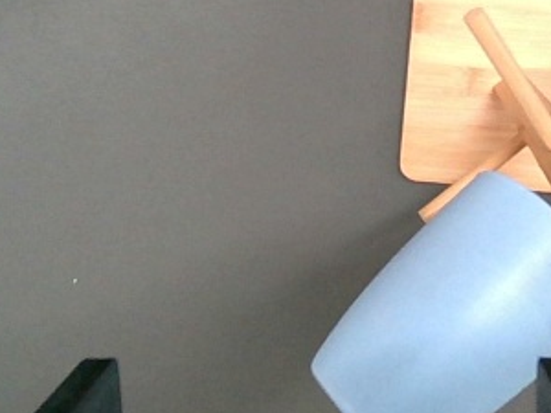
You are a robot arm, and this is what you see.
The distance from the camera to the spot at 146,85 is 592 millimetres.
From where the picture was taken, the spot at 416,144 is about 559 millimetres away.
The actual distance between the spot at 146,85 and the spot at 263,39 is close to 106 millimetres.
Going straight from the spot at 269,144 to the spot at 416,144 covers 121 millimetres.
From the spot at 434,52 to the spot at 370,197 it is 132 millimetres.
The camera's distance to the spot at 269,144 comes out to 589 millimetres.
